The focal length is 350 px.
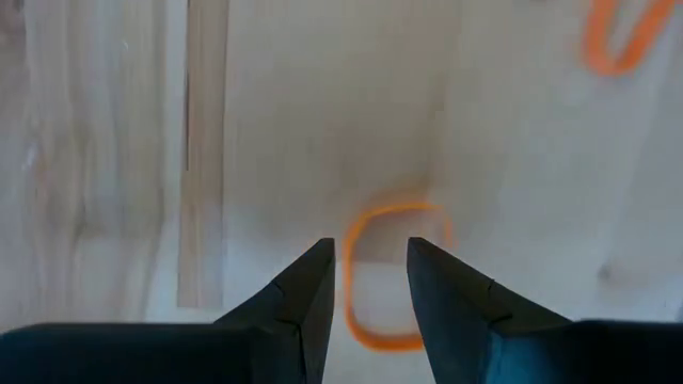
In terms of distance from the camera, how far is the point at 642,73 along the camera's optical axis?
5.20 inches

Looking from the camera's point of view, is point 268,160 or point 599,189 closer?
point 268,160

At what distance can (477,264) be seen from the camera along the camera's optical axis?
142 millimetres

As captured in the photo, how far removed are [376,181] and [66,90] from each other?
103 mm

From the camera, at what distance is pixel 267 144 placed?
4.63 inches

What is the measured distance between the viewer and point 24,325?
0.120 metres

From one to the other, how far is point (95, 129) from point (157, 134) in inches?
0.72

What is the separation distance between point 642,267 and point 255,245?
171 mm

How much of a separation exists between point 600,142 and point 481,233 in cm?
5.9

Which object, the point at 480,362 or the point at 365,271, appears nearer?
the point at 480,362

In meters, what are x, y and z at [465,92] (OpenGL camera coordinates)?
(0.044, 0.037, -0.124)

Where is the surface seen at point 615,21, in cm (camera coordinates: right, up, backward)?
(9.9, 6.3, -12.5)

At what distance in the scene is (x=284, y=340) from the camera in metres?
0.047

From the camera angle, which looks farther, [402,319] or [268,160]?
[402,319]

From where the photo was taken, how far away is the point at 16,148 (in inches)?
4.18

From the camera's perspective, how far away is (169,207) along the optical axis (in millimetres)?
118

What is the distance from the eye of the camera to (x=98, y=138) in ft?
0.357
